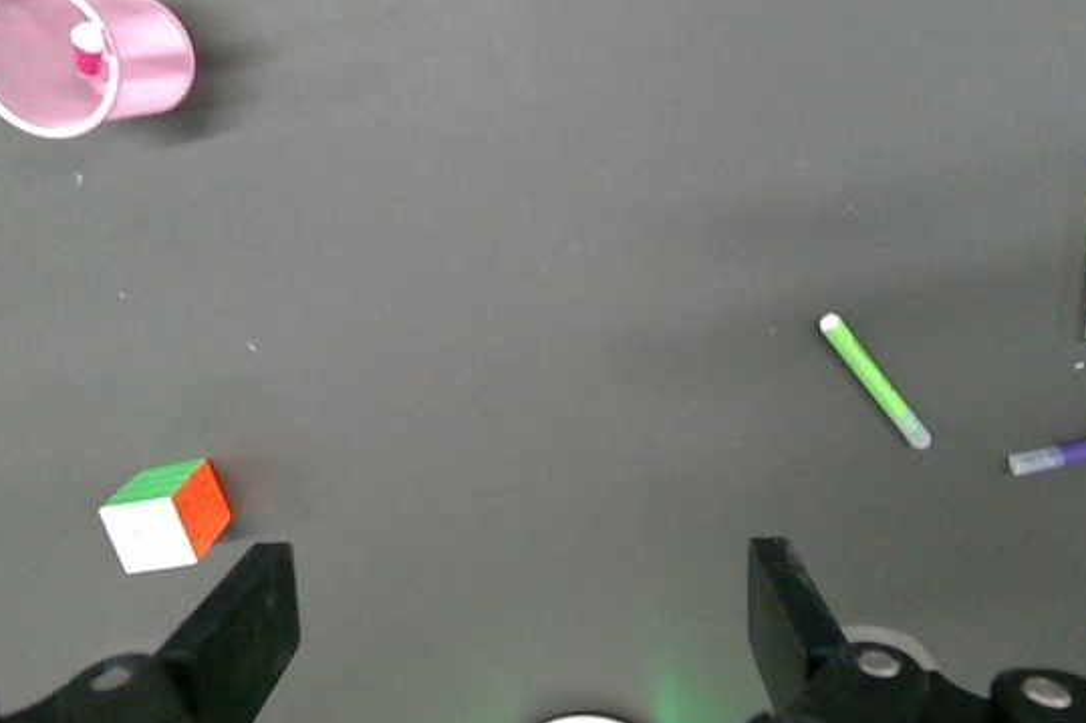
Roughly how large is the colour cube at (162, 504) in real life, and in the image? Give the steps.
Real span ≈ 8.2 cm
Edge pixels: (148, 470), (186, 564)
Span in pixels = √((186 - 148)² + (564 - 470)²) = 101 px
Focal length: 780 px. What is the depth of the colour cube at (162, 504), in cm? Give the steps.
Distance = focal length · real span / span in pixels = 780 · 8.2 / 101 = 63.3 cm
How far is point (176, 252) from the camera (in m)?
0.584
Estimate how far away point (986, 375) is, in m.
0.584
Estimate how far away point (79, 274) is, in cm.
59.3
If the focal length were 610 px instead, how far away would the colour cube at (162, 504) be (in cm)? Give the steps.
Distance = focal length · real span / span in pixels = 610 · 8.2 / 101 = 49.5 cm
